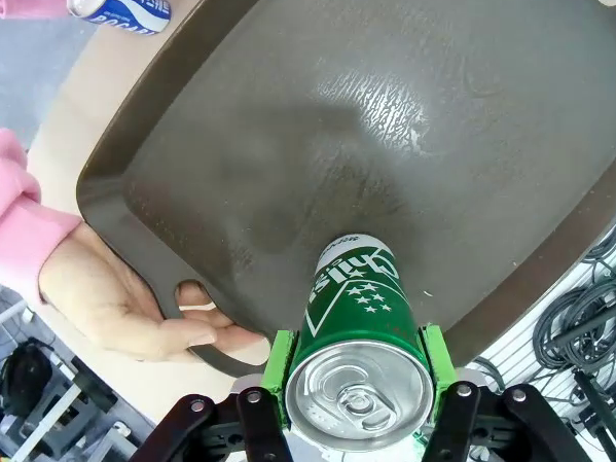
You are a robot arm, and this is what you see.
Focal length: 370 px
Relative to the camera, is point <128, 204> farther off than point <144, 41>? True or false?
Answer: False
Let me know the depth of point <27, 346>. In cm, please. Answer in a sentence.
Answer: Looking through the camera, point <27, 346> is about 168.9 cm away.
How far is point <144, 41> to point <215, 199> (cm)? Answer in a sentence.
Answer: As the crow flies, point <144, 41> to point <215, 199> is 26.4 cm.
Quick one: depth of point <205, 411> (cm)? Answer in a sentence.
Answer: Point <205, 411> is at a depth of 9.9 cm.
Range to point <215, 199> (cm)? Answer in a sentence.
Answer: The distance from the camera to point <215, 199> is 28.0 cm.
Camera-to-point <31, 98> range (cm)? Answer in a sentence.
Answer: The scene depth at point <31, 98> is 129.4 cm.
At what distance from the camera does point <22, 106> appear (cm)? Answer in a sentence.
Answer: The camera is separated from point <22, 106> by 131.0 cm.
